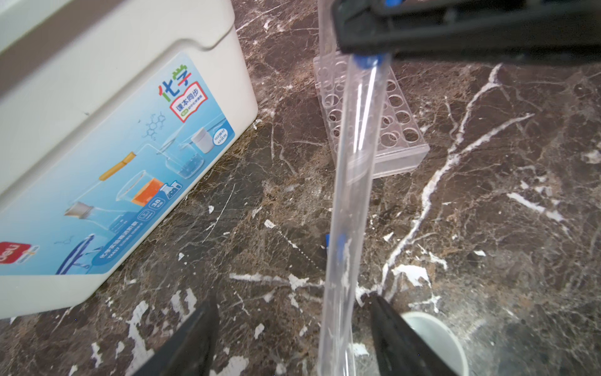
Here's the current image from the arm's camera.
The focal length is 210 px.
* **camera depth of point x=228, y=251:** 0.208 metres
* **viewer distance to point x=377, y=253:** 0.186 metres
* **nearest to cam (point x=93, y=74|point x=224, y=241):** Point x=93, y=74
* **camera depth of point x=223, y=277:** 0.200 metres
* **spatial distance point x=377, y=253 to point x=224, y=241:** 0.147 metres
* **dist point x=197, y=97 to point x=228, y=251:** 0.133 metres
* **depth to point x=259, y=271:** 0.197 metres
